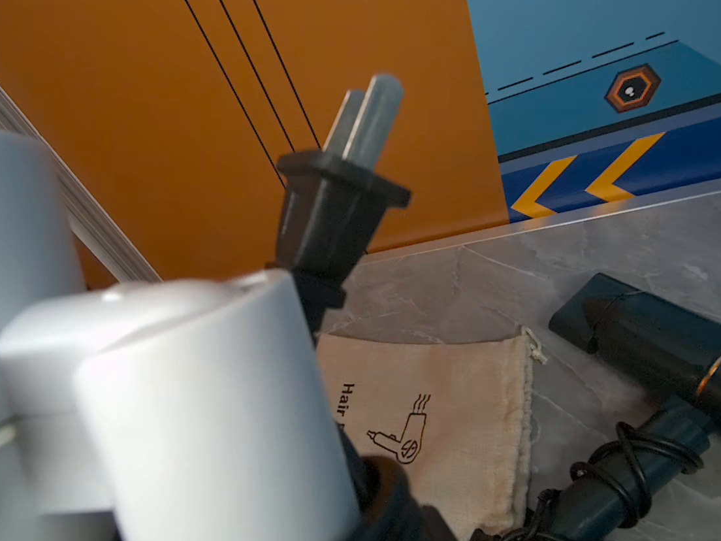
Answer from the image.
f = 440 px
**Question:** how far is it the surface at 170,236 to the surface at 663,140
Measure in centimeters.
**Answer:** Approximately 67.7 centimeters.

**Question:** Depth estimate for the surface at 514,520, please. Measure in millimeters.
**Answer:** Somewhere near 337 millimeters.

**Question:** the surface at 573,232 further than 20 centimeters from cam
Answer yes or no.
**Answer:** yes

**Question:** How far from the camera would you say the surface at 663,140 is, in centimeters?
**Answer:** Its depth is about 52.2 centimeters.

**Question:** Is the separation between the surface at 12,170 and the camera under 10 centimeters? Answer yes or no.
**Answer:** yes

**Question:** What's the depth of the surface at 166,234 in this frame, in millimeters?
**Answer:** It's 705 millimeters away.

